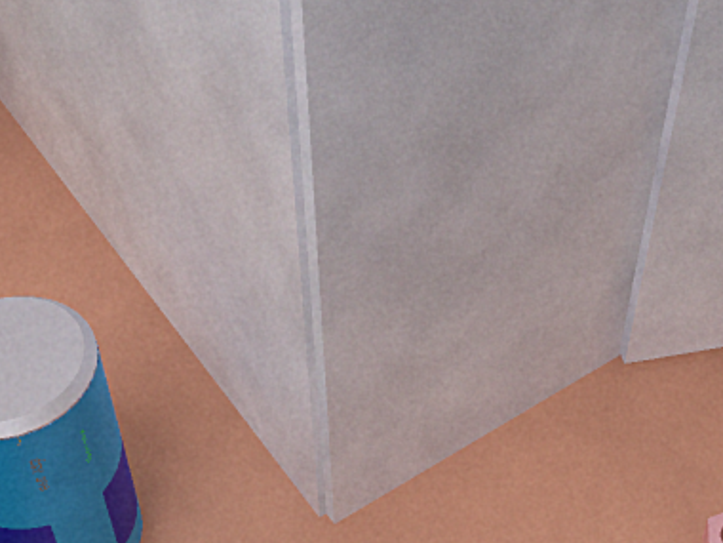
viewer distance to the surface at (225, 164):
453 mm
foreground pick, the can at (31, 446) vs the surface at (12, 111):
The can at (31, 446)
camera depth of the surface at (99, 94):
555 mm
the surface at (609, 423) compared to the surface at (328, 2), nearer:
The surface at (328, 2)
the surface at (92, 460) observed depth:
467 mm
the surface at (303, 103) depth from viewpoint:
379 mm
direct distance the can at (31, 446)–the surface at (303, 103):
159 mm
